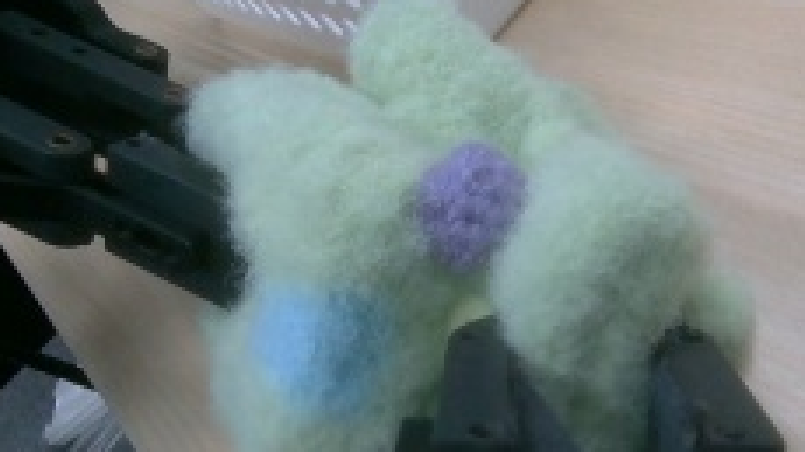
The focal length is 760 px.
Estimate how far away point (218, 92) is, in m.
0.140
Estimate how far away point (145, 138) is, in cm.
14.4
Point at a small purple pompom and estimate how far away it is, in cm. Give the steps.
Location: (470, 201)
Opposite edges: (431, 255), (499, 153)
Span in the image = sqrt((499 - 431)**2 + (255 - 153)**2) = 123 px
Physical span ~ 1.5 cm
Distance from the camera = focal length * physical span / span in the image = 760 * 1.5 / 123 = 9.3 cm
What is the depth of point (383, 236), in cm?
10.1
